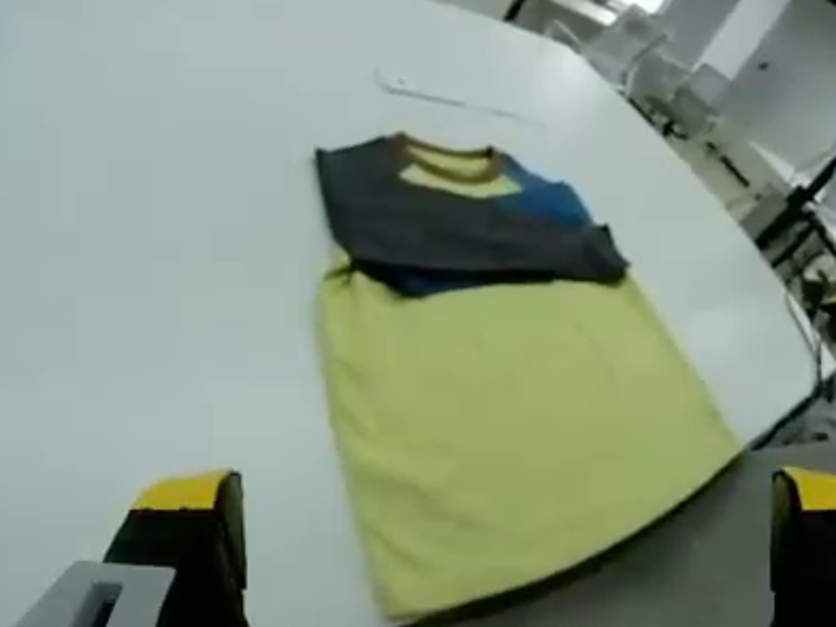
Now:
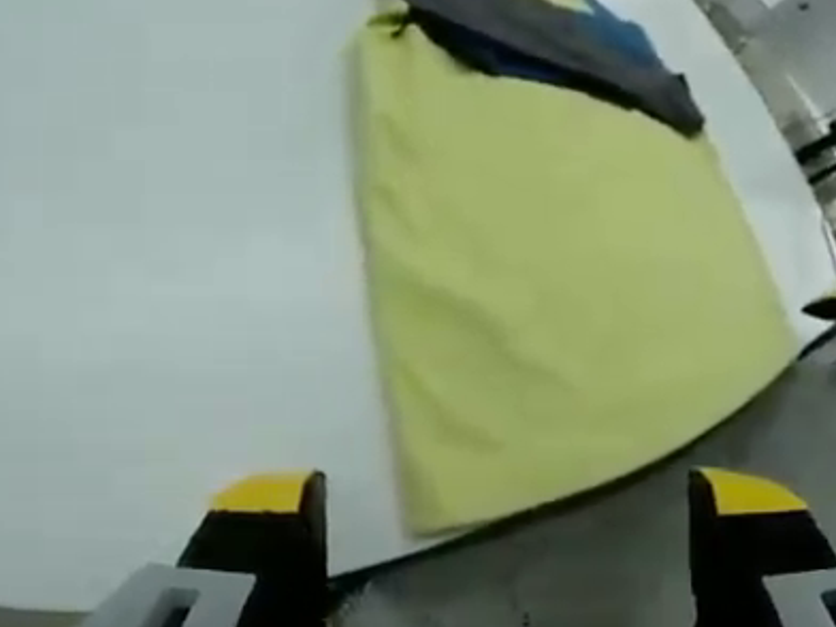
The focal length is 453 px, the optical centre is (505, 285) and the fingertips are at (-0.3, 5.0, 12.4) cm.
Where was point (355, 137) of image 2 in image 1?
[325, 374]
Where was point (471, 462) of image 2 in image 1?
[426, 579]
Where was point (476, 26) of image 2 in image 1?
[408, 259]
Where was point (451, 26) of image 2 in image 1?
[386, 267]
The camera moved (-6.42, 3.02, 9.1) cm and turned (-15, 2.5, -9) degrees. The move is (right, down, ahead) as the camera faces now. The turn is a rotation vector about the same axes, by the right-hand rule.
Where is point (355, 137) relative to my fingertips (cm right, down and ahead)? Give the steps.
Same point in image 1: (325, 374)
Lens distortion: too large to triangulate
Depth by eye ≈ 17.4 cm
Right of the camera ≈ -6.3 cm
Down from the camera ≈ -6.2 cm
Offset = (right, down, depth) - fingertips = (-6.3, -6.2, 17.4) - (-0.3, 5.0, 12.4) = (-6.0, -11.2, 5.0) cm
Between the fingers? no
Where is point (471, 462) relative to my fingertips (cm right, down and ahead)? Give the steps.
Same point in image 1: (426, 579)
Lens distortion: too large to triangulate
Depth by eye ≈ 14.7 cm
Right of the camera ≈ -1.2 cm
Down from the camera ≈ 6.1 cm
Offset = (right, down, depth) - fingertips = (-1.2, 6.1, 14.7) - (-0.3, 5.0, 12.4) = (-0.9, 1.1, 2.3) cm
Between the fingers? no
